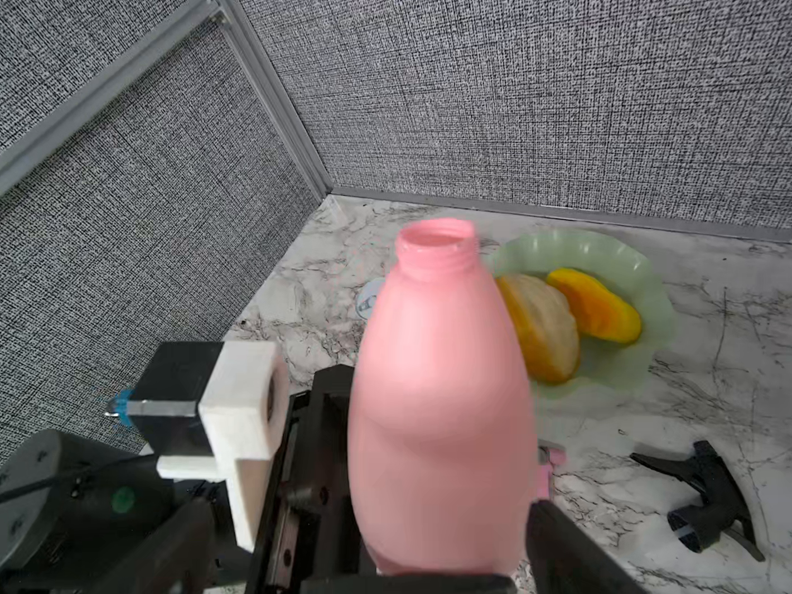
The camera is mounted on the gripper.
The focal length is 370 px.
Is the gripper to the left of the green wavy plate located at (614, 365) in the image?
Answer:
Yes.
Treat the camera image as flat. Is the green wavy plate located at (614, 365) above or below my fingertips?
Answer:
Above.
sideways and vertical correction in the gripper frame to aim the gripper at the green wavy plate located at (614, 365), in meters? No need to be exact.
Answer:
Right 0.26 m, then down 0.14 m.
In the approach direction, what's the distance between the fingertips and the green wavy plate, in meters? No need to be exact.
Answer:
0.28 m.
